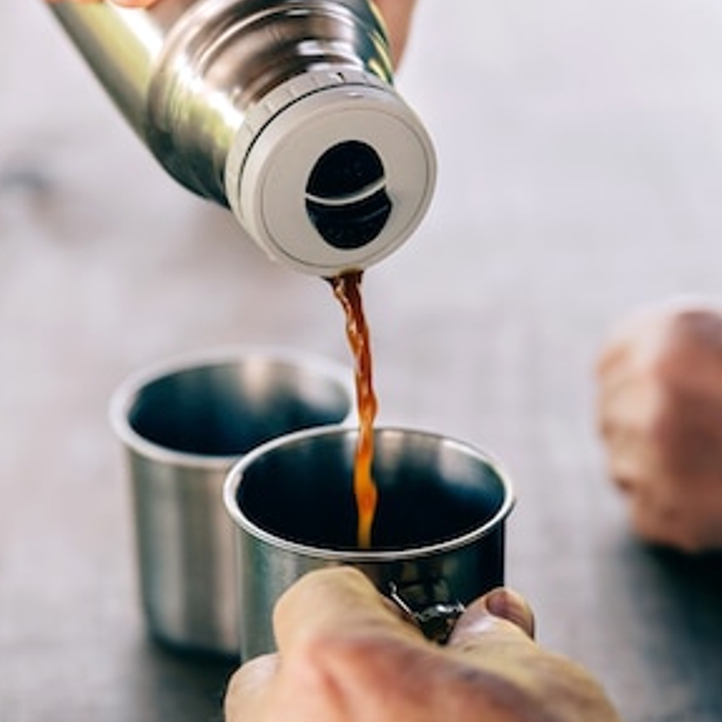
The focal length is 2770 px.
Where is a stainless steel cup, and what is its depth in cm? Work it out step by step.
Pixel: (196, 470)
Edge pixels: (156, 638), (246, 352)
Apparent span = sqrt((246 - 156)^2 + (638 - 352)^2) = 300 px
True span ≈ 9.4 cm
Distance = focal length * true span / apparent span = 2770 * 9.4 / 300 = 86.8 cm
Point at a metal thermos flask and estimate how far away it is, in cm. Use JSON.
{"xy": [266, 96], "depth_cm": 72.8}
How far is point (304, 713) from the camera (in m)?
0.680
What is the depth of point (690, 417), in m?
0.944
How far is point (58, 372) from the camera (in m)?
1.070
